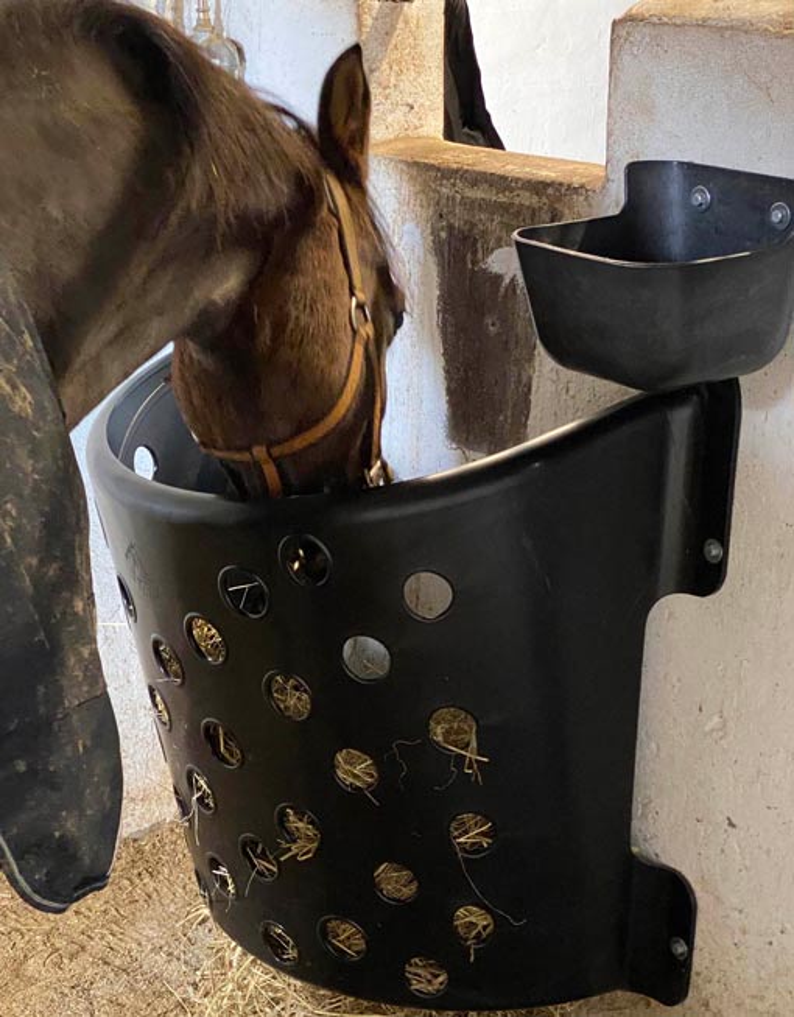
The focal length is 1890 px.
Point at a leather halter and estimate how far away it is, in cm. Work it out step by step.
Position in the image: (352, 373)
Edge pixels: (277, 497), (343, 189)
Apparent span = sqrt((343 - 277)^2 + (497 - 189)^2) = 315 px
Physical span ≈ 42.0 cm
Depth = focal length * physical span / apparent span = 1890 * 42.0 / 315 = 252.0 cm
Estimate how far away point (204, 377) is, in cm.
244.9
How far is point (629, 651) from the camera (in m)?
2.497
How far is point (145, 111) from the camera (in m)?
2.133
